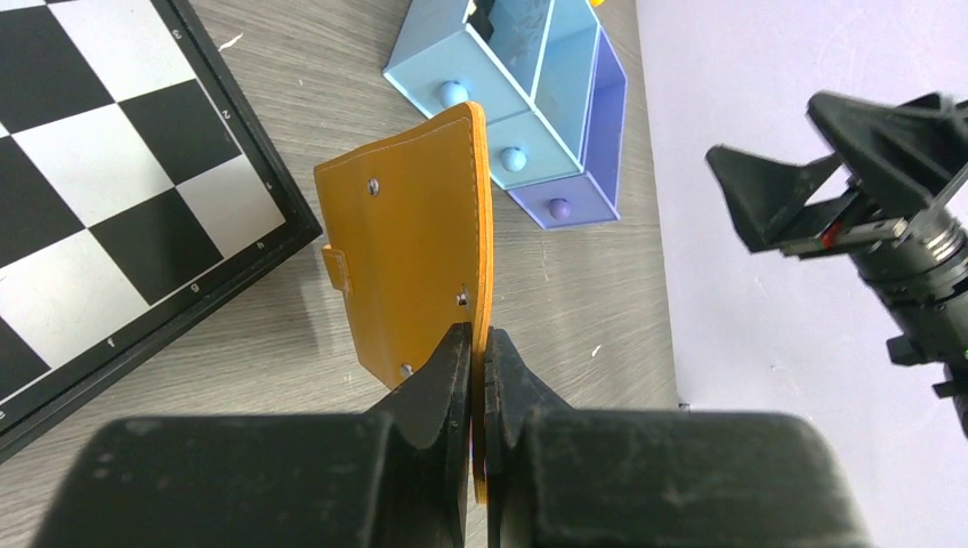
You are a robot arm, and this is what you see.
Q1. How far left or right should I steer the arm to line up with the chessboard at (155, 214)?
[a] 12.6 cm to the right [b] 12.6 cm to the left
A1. b

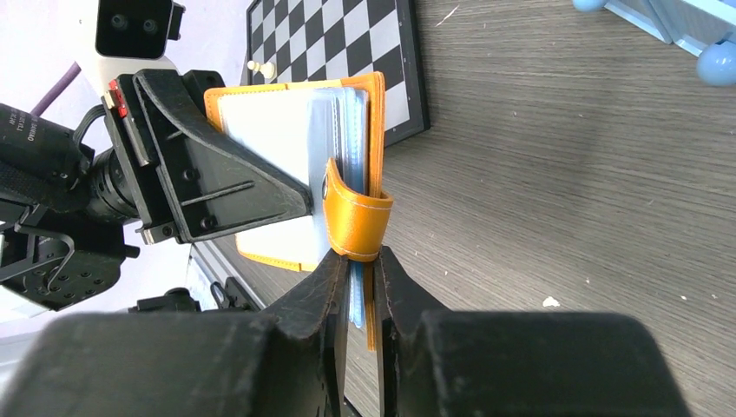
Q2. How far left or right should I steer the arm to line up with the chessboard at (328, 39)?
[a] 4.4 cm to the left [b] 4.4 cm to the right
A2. a

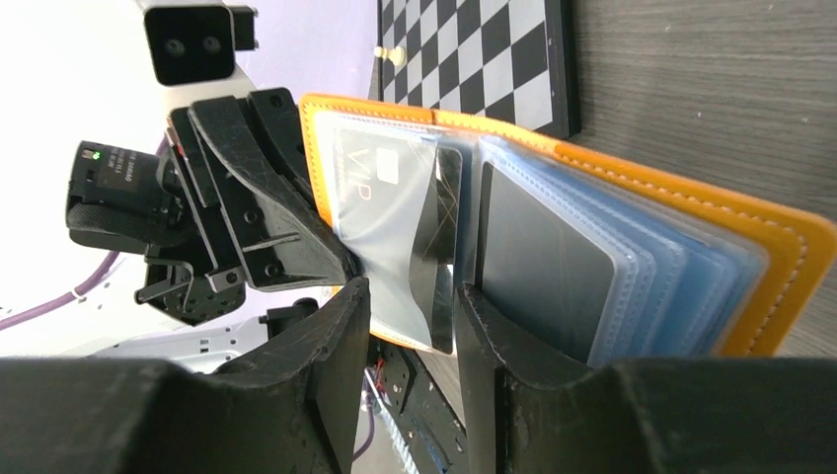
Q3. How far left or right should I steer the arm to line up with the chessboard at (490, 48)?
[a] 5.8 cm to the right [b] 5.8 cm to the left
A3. a

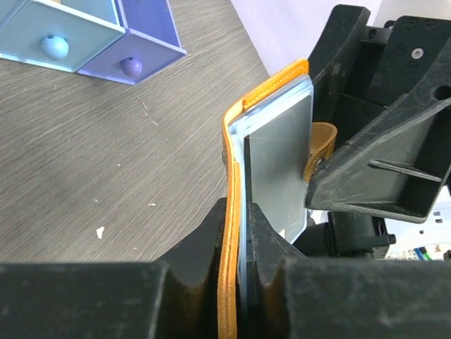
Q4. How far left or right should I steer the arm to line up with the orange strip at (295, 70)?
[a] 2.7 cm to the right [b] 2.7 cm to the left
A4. a

